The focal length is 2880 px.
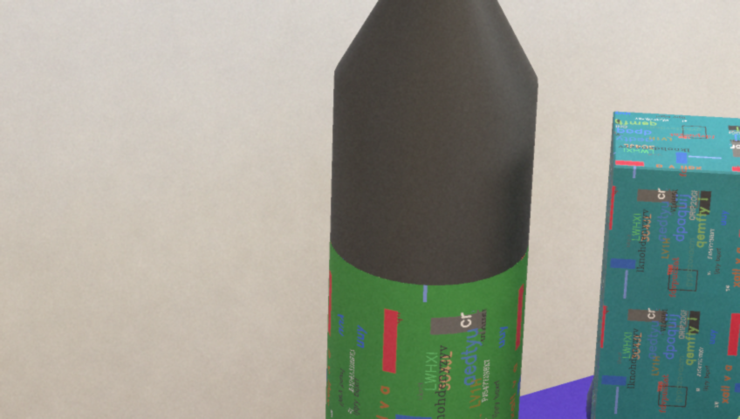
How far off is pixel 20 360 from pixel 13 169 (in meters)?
0.118

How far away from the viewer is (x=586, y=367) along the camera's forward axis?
5.966 ft

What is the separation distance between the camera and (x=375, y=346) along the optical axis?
1256 mm

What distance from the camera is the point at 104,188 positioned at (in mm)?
1570

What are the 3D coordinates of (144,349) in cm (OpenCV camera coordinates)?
(-12.8, 7.9, 163.0)

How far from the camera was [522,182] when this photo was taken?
123.7cm

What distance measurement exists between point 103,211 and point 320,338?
182 millimetres

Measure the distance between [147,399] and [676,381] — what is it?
473mm

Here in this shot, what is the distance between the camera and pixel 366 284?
124.6cm

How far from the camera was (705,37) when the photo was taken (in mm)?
1754

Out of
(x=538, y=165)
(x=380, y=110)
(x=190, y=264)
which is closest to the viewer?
(x=380, y=110)

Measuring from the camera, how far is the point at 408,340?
1249mm

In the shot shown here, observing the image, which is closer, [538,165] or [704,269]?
[704,269]

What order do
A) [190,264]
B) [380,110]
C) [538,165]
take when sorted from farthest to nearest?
[538,165] > [190,264] > [380,110]

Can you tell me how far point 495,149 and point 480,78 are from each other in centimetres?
3.2

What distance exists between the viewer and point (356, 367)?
126.8 centimetres

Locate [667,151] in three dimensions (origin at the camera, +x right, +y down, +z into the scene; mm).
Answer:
(126, -25, 1221)

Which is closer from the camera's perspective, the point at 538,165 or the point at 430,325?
the point at 430,325

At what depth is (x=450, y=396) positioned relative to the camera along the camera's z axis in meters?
1.262

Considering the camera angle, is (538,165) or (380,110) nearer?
(380,110)

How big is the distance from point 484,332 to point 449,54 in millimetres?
131

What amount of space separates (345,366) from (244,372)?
40.6 centimetres

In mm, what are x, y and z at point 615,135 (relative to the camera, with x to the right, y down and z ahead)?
(105, -32, 1234)
